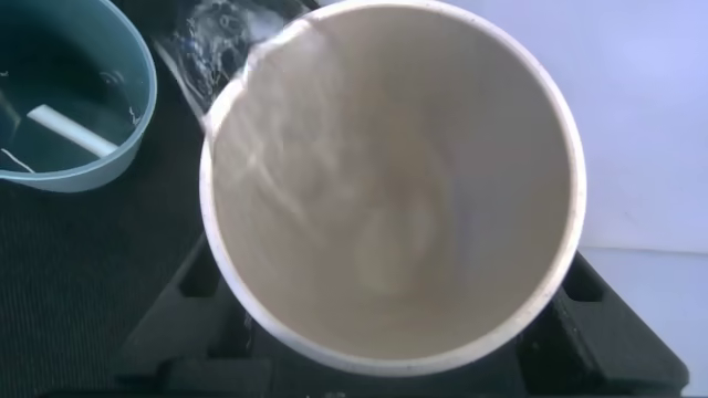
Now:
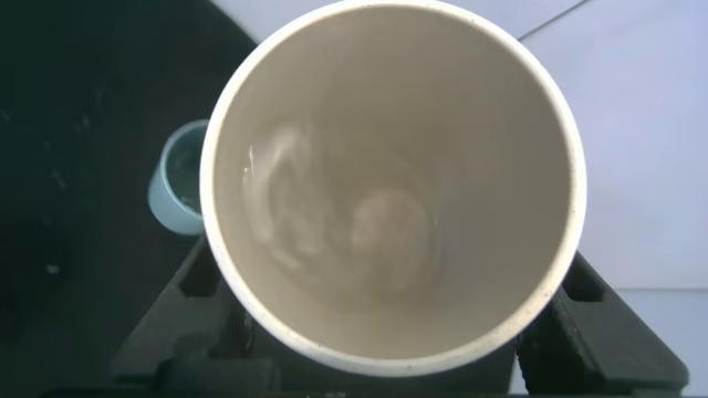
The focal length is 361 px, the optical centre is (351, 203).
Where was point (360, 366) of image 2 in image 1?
on the gripper
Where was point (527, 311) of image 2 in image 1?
on the gripper
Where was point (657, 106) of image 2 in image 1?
out of view
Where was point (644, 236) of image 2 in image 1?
out of view
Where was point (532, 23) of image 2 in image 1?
out of view
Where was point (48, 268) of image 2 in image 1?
out of view
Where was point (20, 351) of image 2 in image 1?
out of view
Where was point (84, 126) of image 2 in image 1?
out of view
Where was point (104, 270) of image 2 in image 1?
out of view
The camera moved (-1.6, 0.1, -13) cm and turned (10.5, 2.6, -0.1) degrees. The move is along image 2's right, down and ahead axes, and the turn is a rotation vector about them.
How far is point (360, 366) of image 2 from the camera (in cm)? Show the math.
Match in image 1: it moves with the camera, so can't triangulate
Depth by eye ≈ 6.1 cm
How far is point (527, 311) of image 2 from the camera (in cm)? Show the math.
Match in image 1: it moves with the camera, so can't triangulate
Depth by eye ≈ 6.6 cm
